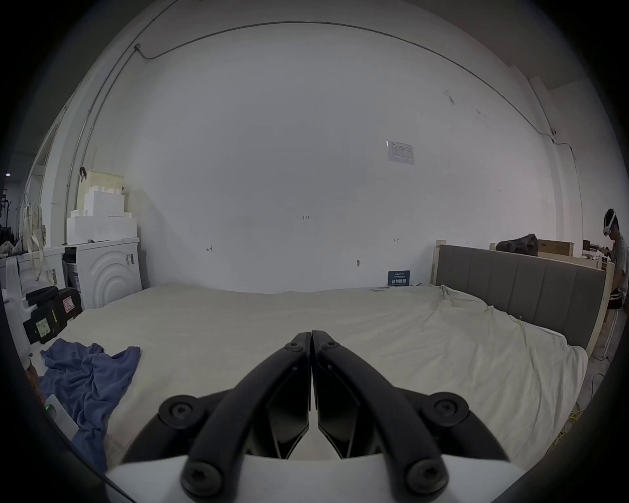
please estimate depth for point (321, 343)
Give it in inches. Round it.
Around 3 inches
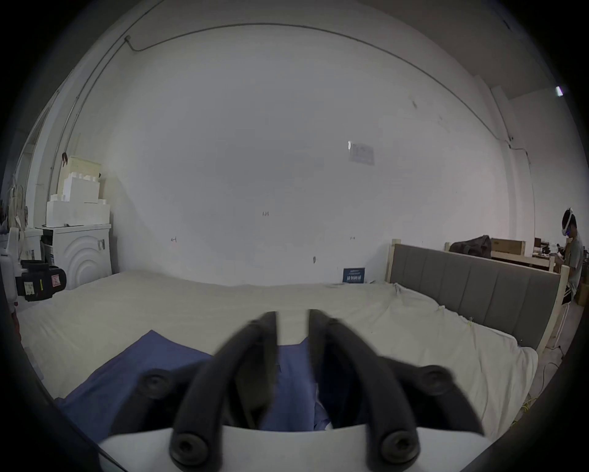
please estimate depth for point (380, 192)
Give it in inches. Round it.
Around 48 inches
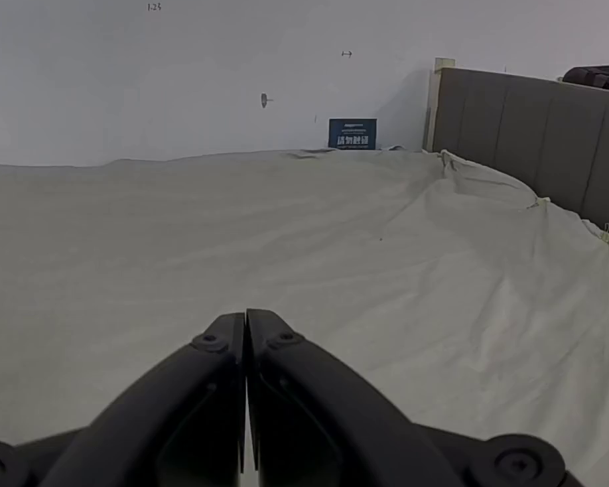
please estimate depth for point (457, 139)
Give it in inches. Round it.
Around 43 inches
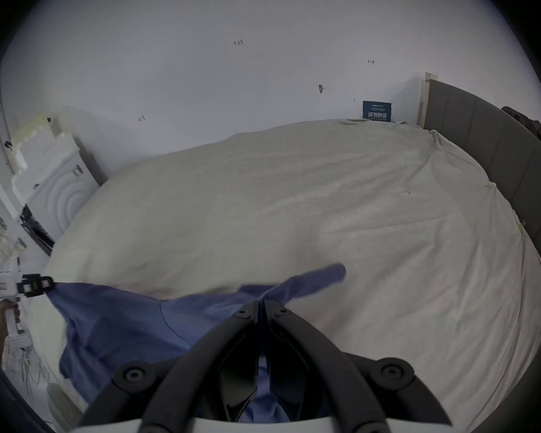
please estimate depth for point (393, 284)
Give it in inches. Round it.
Around 9 inches
